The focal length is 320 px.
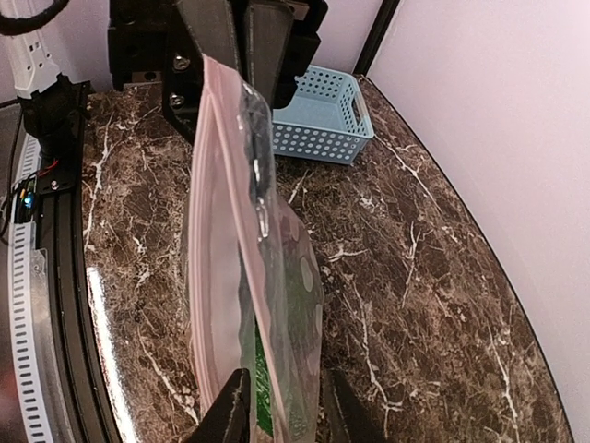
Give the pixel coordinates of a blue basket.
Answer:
(313, 125)

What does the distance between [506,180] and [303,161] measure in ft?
1.353

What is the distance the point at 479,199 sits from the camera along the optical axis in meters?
0.591

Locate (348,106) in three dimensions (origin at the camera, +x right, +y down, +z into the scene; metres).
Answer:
(0.129, -0.238, 0.613)

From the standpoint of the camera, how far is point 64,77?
34.4 cm

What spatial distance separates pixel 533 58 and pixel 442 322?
0.505 meters

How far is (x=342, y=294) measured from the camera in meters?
0.437

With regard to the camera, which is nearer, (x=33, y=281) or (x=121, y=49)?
(x=121, y=49)

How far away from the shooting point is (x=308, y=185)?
0.529 metres

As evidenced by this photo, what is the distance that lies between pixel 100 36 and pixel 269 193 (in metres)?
0.679

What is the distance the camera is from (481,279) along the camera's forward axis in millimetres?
512

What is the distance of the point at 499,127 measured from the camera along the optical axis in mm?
513

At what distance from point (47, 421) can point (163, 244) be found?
289mm

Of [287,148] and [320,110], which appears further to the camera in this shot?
[320,110]

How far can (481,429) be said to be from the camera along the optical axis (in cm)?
35.7

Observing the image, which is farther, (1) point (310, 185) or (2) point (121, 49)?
(1) point (310, 185)

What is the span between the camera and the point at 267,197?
0.306 feet

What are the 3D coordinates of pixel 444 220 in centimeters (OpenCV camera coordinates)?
(31.1, -0.4, 56.7)
